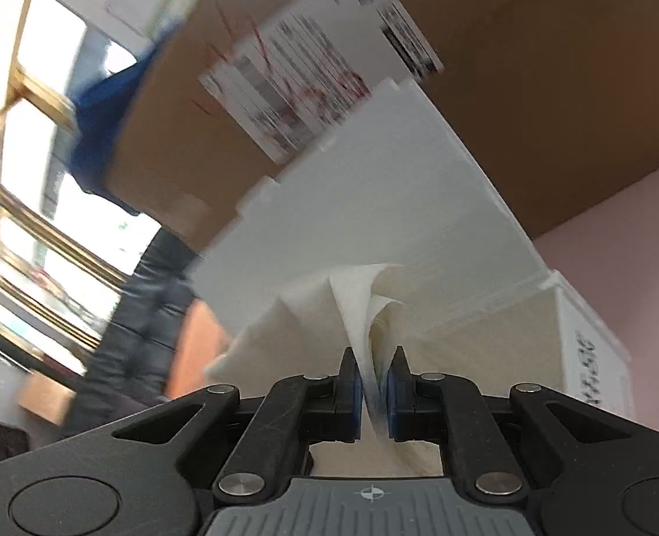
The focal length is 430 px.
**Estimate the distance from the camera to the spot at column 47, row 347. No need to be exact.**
373 cm

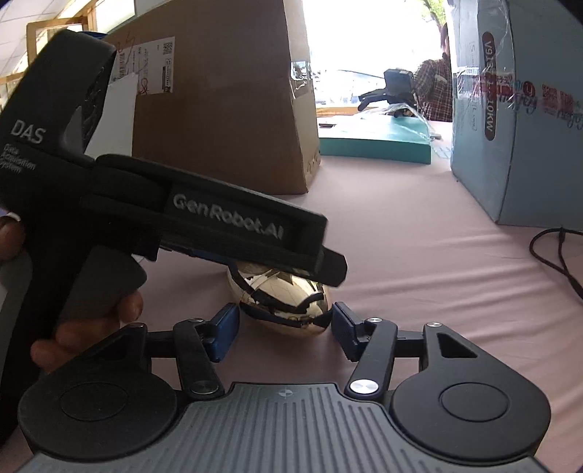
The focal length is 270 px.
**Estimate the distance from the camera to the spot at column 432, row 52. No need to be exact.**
242 cm

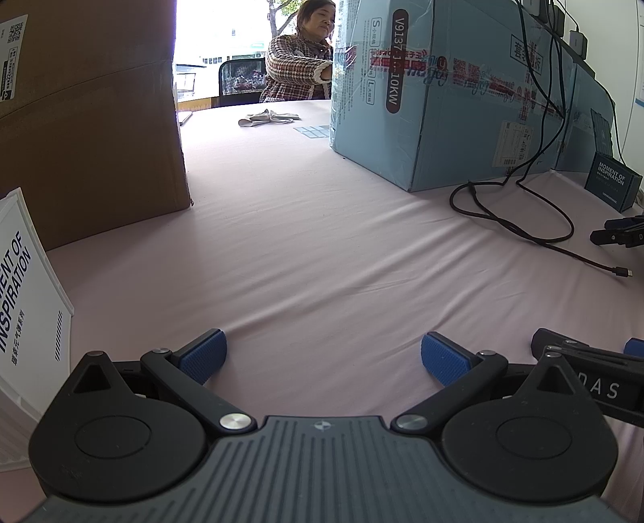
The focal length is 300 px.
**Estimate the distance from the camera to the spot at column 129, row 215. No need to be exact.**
24 cm

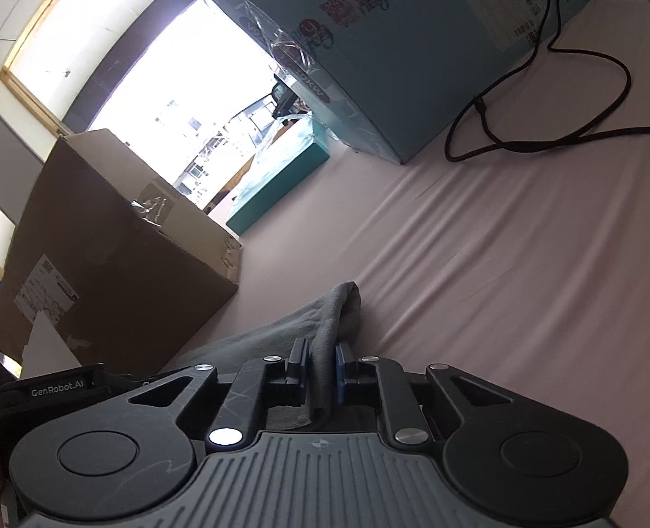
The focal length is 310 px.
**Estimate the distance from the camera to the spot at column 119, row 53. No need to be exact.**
229 cm

